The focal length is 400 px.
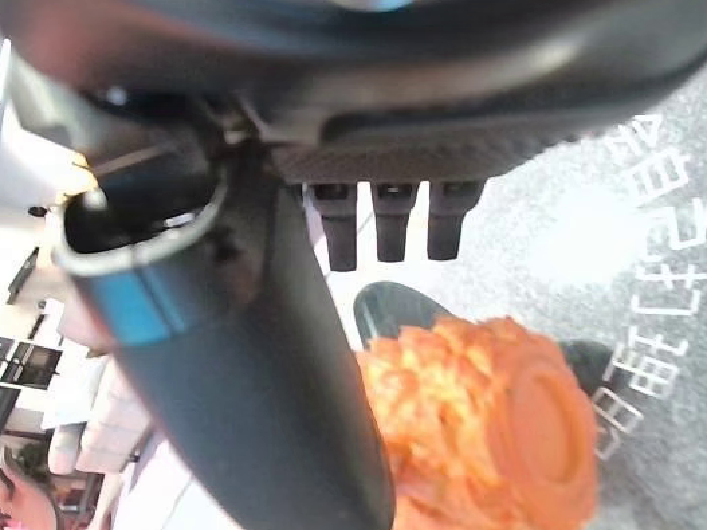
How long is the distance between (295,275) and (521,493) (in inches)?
4.14

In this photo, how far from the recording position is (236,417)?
0.193 feet

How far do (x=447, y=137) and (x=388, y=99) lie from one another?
0.51 inches

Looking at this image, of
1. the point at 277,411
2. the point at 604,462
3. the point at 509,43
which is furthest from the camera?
the point at 604,462

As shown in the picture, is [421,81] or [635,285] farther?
[635,285]

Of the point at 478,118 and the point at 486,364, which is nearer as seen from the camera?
the point at 478,118

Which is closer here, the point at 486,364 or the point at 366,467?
the point at 366,467

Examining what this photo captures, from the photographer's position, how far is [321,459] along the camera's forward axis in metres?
0.07

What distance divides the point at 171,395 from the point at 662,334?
0.22 metres

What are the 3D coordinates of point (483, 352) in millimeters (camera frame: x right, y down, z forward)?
(45, 30, 138)

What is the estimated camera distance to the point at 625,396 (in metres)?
0.19

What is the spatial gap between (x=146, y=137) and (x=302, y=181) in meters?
0.04

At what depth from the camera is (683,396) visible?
179 millimetres

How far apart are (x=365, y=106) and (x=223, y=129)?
17 millimetres

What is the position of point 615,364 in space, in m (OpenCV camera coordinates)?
(0.130, 0.050, 0.198)

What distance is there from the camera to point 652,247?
20.6 cm

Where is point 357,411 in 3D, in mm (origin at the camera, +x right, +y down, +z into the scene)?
(1, 29, 79)

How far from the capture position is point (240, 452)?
62mm

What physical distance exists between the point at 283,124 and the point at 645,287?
215 millimetres

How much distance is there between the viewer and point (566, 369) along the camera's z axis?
0.15 meters

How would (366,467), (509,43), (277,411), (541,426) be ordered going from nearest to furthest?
1. (509,43)
2. (277,411)
3. (366,467)
4. (541,426)

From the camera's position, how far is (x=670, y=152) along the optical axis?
0.23 m

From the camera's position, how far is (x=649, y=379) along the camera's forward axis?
0.19 meters
